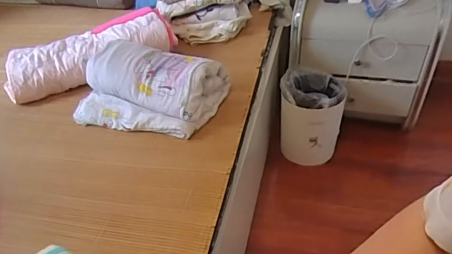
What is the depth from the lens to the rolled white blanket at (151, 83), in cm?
104.7
